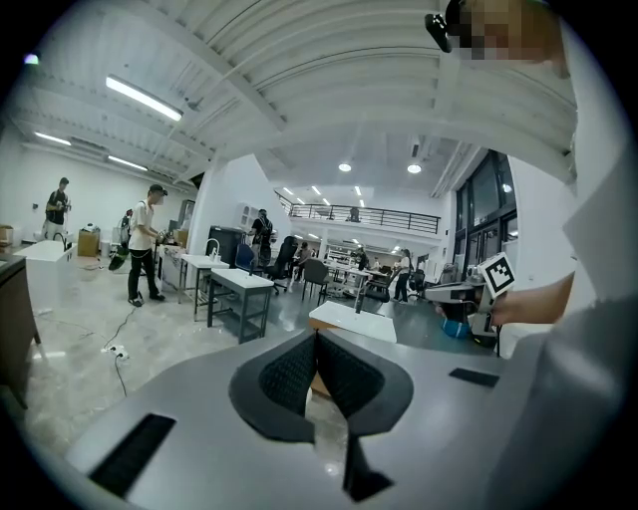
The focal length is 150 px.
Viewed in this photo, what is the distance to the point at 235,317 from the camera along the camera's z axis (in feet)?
5.764

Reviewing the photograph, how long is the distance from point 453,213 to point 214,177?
7.546 meters

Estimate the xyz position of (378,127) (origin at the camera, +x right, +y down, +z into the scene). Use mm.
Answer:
(677, -1411, 1262)

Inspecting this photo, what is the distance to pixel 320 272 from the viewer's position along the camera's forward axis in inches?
98.30

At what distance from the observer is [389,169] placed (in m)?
5.426

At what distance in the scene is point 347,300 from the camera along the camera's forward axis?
129.26 inches

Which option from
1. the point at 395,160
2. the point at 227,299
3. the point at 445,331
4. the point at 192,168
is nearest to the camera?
the point at 227,299

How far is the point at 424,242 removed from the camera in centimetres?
564.2

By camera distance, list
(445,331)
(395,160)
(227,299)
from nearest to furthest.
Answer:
(227,299) → (445,331) → (395,160)

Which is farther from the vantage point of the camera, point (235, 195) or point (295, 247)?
point (235, 195)

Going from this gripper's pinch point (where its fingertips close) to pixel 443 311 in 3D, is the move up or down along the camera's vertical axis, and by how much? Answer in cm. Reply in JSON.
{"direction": "down", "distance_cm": 7.1}

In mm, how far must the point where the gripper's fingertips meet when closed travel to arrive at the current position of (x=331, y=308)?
1182

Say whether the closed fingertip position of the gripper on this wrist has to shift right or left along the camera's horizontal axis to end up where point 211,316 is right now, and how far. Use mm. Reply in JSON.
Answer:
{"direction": "left", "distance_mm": 1333}

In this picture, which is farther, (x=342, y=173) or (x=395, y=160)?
(x=342, y=173)

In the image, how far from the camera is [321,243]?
706.6 cm

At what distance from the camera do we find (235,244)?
2518 mm

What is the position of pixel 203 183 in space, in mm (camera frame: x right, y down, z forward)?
(-2237, -1458, 2419)

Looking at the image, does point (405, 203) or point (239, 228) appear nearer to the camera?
point (239, 228)

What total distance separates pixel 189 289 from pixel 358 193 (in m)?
7.293

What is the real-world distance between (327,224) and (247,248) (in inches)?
192.79

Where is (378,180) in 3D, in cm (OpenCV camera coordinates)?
(294.8, -359.6, 637.6)

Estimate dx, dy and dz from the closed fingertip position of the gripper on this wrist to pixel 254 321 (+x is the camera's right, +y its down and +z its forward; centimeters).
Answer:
(-78.2, 76.8, 163.0)

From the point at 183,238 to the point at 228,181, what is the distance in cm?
170.9

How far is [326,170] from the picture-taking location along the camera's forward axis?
20.644 feet

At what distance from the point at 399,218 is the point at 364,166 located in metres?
2.795

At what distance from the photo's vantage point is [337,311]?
1.186 m

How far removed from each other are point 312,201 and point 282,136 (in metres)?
6.062
